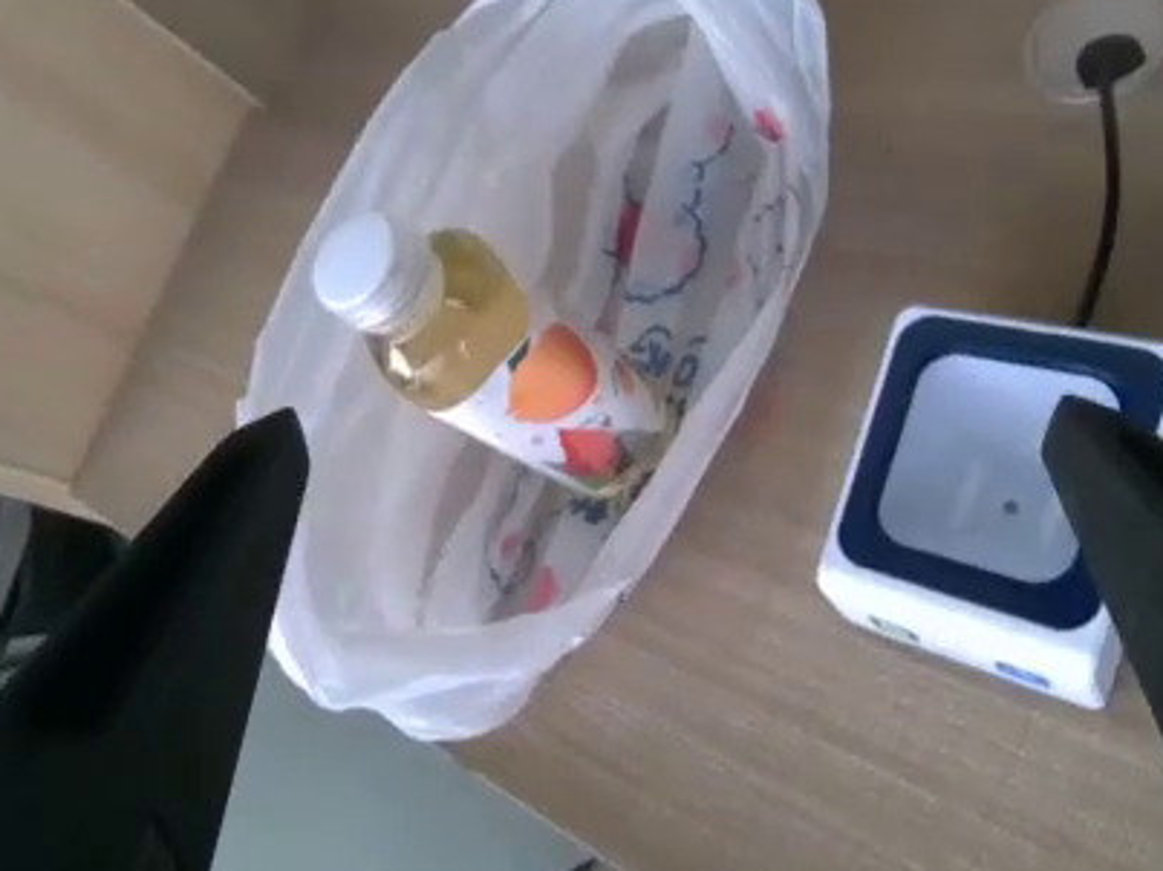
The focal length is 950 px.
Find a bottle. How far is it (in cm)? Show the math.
Position in the image: (503, 370)
Opposite edges: (437, 414), (533, 299)
Span in pixels = sqrt((533 - 437)**2 + (414 - 299)**2) = 150 px
Actual span ~ 5.5 cm
Depth = focal length * actual span / span in pixels = 950 * 5.5 / 150 = 34.8 cm
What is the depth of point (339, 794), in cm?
146.4
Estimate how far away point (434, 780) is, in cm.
138.7
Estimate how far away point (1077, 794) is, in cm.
31.9
